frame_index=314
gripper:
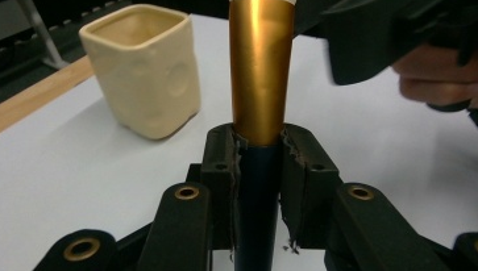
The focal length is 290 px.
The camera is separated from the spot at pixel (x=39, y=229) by 23 cm.
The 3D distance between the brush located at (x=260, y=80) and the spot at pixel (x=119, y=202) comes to 22 cm.
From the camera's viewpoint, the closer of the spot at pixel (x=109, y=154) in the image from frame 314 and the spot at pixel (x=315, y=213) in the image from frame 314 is the spot at pixel (x=315, y=213) in the image from frame 314.
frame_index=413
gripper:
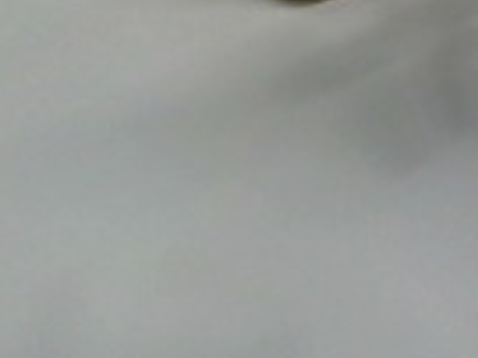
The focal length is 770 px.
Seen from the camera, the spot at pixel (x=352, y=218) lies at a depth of 28 cm.
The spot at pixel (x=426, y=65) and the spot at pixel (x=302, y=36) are 5 cm apart.
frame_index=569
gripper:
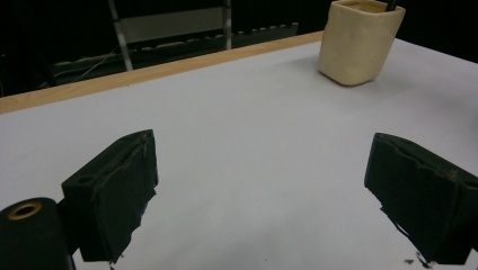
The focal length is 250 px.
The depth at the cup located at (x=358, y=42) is 34 cm.
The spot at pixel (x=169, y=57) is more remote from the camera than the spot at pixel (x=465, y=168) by 170 cm.
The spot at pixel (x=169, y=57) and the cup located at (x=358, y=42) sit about 184 cm from each other.
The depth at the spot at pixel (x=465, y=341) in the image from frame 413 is 25 cm.
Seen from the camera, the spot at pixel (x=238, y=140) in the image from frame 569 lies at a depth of 29 cm.
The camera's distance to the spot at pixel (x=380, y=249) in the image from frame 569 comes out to 19 cm.
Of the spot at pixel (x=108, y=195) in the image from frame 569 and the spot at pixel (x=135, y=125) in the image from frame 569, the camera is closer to the spot at pixel (x=108, y=195) in the image from frame 569.
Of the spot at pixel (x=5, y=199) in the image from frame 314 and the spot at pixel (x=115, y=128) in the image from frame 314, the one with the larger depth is the spot at pixel (x=115, y=128) in the image from frame 314.
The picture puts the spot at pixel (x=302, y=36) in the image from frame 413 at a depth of 36 cm.
